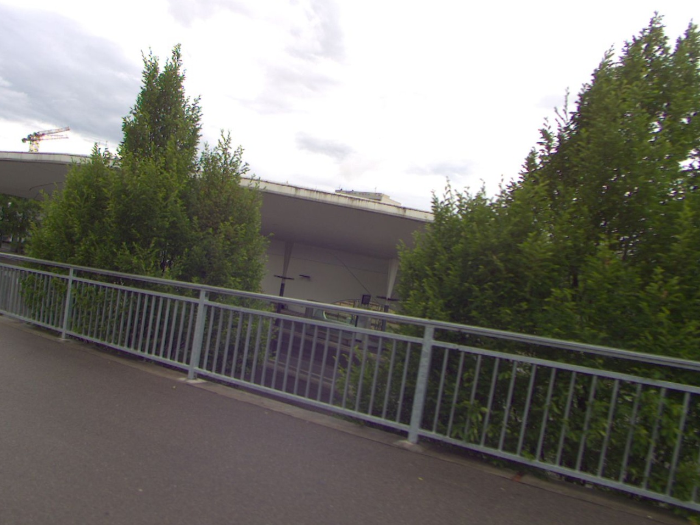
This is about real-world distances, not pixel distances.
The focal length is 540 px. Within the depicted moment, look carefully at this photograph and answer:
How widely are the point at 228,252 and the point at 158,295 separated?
1399 mm

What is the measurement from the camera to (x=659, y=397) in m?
3.78

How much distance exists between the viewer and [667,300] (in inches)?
157

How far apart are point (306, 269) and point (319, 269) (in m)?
1.78

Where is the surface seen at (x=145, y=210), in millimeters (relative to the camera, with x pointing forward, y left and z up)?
(6406, 2504, 616)

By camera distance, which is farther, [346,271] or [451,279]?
[346,271]

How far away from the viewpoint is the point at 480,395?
4411 mm

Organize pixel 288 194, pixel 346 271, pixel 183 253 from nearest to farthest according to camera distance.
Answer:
1. pixel 183 253
2. pixel 288 194
3. pixel 346 271

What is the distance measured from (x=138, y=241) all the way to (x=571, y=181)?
16.2 ft

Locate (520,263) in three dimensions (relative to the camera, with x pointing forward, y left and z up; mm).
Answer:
(4527, -1345, -11)

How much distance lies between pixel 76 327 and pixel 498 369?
17.7 ft

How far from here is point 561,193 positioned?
5.52 meters

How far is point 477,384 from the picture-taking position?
4323 millimetres

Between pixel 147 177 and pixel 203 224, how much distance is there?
4.10 feet

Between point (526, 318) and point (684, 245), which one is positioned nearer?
point (684, 245)

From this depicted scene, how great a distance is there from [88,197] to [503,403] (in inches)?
220

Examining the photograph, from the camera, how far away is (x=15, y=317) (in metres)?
7.54

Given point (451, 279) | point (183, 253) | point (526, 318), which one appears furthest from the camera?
point (183, 253)

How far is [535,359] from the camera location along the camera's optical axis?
4.09 metres

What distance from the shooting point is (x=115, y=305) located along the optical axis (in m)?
6.42

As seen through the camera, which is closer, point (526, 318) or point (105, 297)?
point (526, 318)

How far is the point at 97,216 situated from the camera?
6912 mm

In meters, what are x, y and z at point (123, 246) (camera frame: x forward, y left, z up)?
(6.63, 2.89, 0.20)
